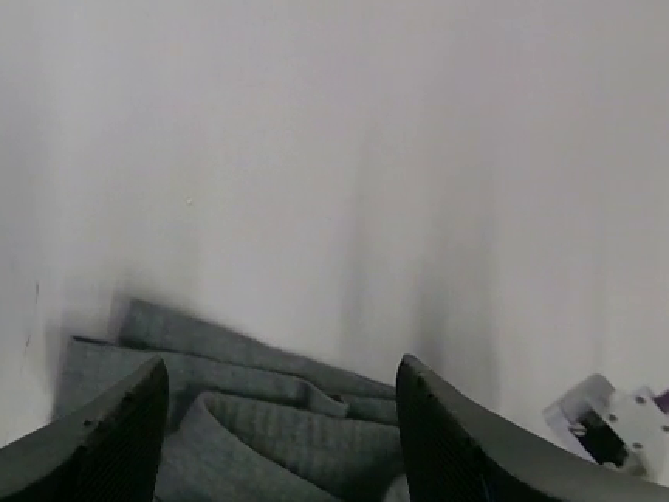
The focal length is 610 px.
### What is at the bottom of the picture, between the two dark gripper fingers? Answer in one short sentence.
It is a piece of dark grey fabric with folds in it.

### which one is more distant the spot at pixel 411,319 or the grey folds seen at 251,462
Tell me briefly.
The farther one is the spot at pixel 411,319.

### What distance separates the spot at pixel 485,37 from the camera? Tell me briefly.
Close to 0.422m.

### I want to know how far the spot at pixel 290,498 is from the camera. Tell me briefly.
Somewhere near 0.298m.

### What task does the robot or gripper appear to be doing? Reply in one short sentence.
It seems to be handling or folding a piece of fabric on a pale surface.

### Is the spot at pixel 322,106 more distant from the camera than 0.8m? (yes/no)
no

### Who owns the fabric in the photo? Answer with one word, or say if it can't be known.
Unknown

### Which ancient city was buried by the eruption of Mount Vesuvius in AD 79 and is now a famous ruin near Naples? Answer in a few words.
Pompeii

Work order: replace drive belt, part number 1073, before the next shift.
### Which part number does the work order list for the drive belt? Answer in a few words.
Part number 1073

